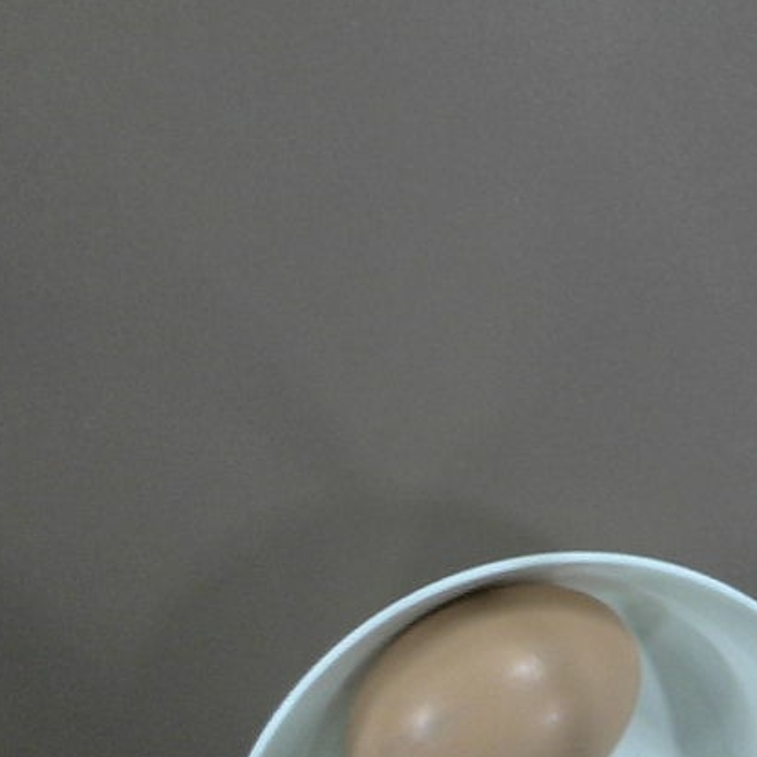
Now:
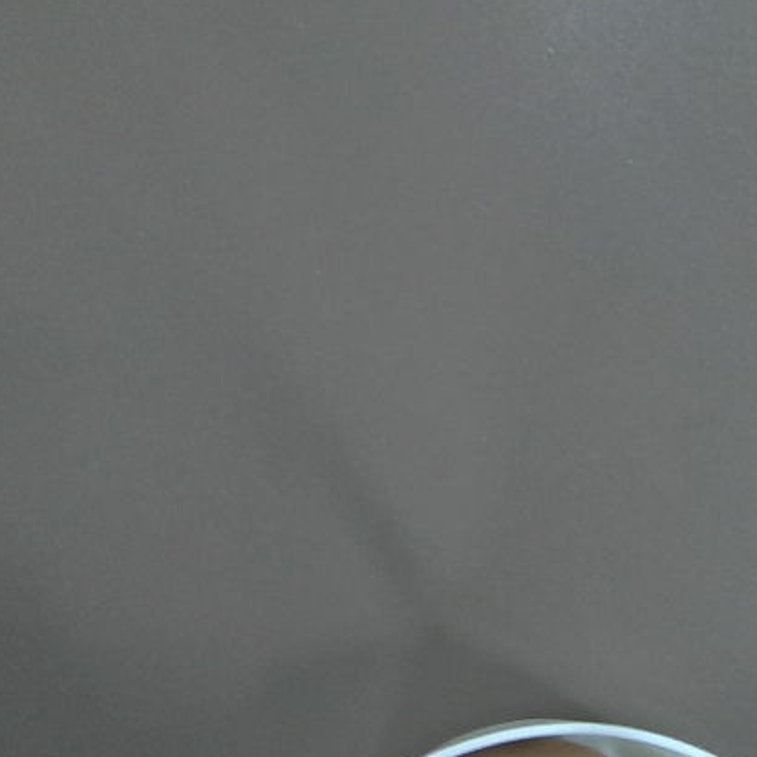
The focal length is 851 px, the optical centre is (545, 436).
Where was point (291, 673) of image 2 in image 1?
[319, 419]
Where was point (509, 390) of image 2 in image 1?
[545, 149]
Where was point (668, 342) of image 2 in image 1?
[706, 111]
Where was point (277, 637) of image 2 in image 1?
[305, 382]
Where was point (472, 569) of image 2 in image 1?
[503, 326]
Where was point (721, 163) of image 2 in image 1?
out of view
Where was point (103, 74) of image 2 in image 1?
out of view
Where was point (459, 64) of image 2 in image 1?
out of view
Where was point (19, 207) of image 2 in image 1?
out of view
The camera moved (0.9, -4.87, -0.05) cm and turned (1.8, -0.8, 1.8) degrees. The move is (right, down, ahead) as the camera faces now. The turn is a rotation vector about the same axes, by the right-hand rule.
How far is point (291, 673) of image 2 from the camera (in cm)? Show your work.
In image 1: (319, 419)
Lens distortion: small
Without the rotation = (319, 419) rotated by (-1.8, 0.8, -1.8) degrees = (332, 453)
Parallax in y = 453 − 673 = -220 px
Pixels from centre = 453 − 436 = 17 px
Depth = (focal length × move down − pixels from centre × move ahead) / parallax = (851 × (-4.87) − 17 × (-0.05)) / (-220) = (-4144.37 − (-0.85)) / (-220) = -4143.52 / (-220) = 18.8 cm
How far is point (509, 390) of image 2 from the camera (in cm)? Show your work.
In image 1: (545, 149)
Lens distortion: small
Without the rotation = (545, 149) rotated by (-1.8, 0.8, -1.8) degrees = (548, 178)
Parallax in y = 178 − 390 = -212 px
Pixels from centre = 178 − 436 = -258 px
Depth = (focal length × move down − pixels from centre × move ahead) / parallax = (851 × (-4.87) − (-258) × (-0.05)) / (-212) = (-4144.37 − 12.9) / (-212) = -4157.27 / (-212) = 19.6 cm
